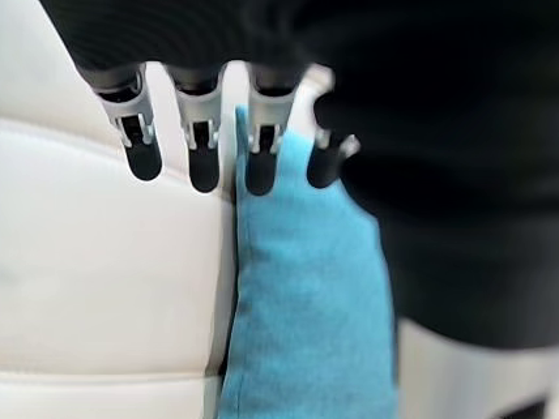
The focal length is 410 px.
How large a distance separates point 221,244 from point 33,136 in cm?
19.0

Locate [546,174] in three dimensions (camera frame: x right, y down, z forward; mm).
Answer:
(30, -4, 48)

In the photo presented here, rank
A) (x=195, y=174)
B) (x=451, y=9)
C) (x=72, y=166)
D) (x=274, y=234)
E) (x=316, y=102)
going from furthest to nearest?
(x=274, y=234), (x=72, y=166), (x=195, y=174), (x=316, y=102), (x=451, y=9)

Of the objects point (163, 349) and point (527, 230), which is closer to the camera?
point (527, 230)

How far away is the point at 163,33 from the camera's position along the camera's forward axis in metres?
0.079

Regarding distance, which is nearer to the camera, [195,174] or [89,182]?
[195,174]

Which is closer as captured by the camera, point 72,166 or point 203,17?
point 203,17

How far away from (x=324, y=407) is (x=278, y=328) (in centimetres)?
8.7

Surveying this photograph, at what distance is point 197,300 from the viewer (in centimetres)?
39.9

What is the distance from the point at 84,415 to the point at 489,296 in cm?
36.6

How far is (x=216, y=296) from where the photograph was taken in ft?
1.363

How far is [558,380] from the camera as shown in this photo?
0.196 ft

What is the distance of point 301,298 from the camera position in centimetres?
39.5

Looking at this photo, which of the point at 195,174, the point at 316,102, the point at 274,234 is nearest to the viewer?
the point at 316,102

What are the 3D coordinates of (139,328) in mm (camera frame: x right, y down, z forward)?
(-127, 107, 354)

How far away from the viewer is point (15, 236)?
0.301m

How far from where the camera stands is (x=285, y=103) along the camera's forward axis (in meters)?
0.138

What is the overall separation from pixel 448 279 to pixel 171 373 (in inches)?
14.91

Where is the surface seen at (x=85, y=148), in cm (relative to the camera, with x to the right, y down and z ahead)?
(-15.7, -4.9, 33.0)

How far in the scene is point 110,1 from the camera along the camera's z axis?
0.237 feet

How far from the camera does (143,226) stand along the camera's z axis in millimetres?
356

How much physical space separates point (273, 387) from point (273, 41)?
0.365 m

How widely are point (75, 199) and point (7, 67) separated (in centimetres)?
11.1
